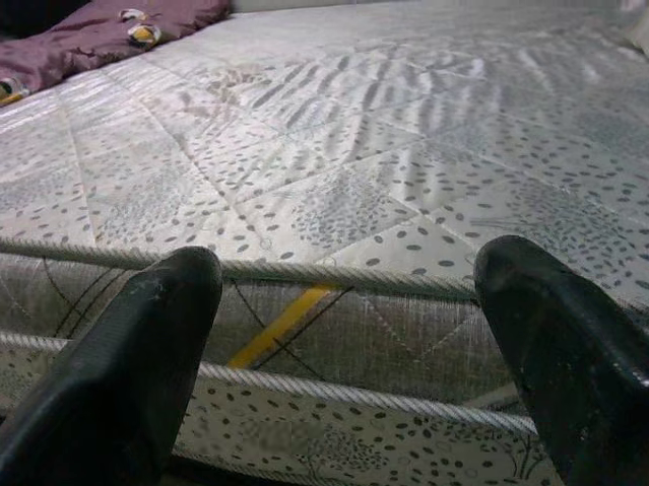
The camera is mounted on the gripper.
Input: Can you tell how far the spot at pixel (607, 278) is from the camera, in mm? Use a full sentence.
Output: From the viewpoint of this photo, the spot at pixel (607, 278) is 215 mm away.
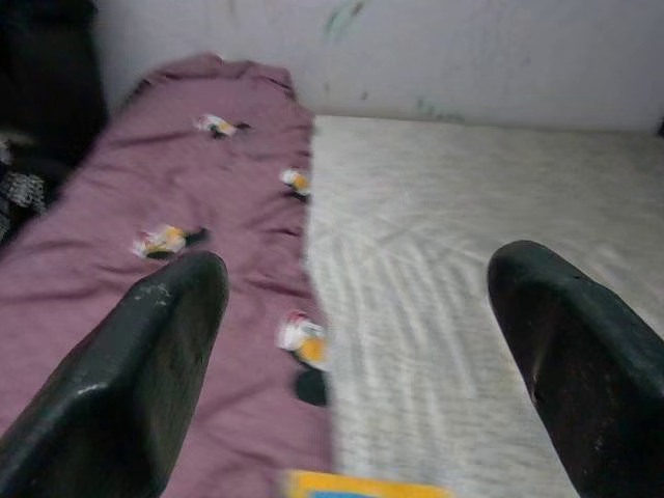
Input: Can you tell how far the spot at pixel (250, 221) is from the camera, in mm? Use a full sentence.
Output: From the viewpoint of this photo, the spot at pixel (250, 221) is 727 mm away.
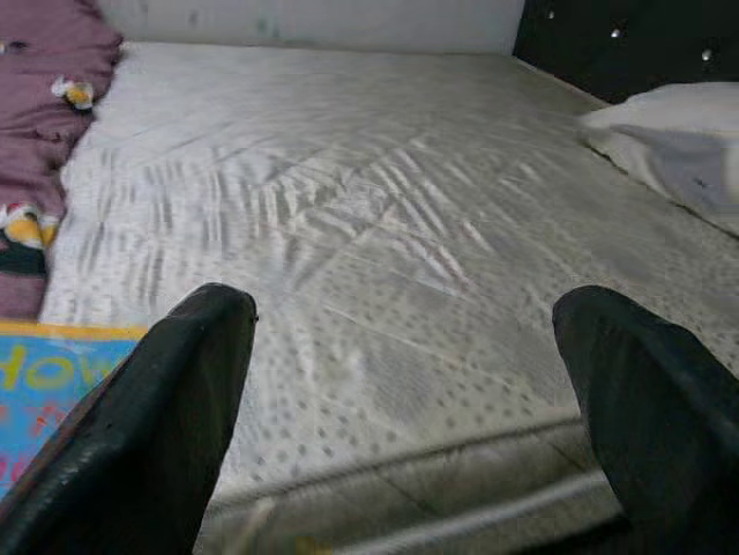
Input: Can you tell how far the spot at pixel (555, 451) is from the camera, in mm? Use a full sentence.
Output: From the viewpoint of this photo, the spot at pixel (555, 451) is 401 mm away.
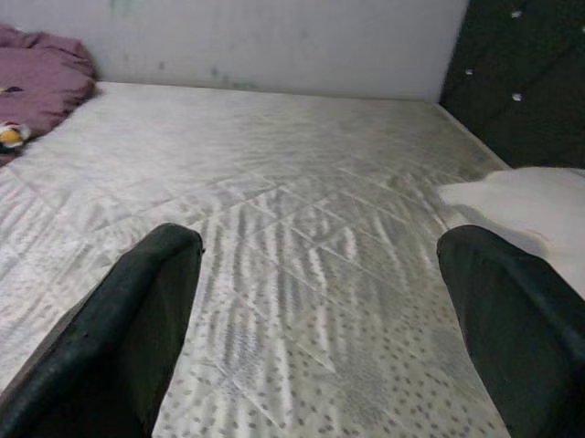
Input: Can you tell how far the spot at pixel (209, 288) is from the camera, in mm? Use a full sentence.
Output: From the viewpoint of this photo, the spot at pixel (209, 288) is 561 mm away.
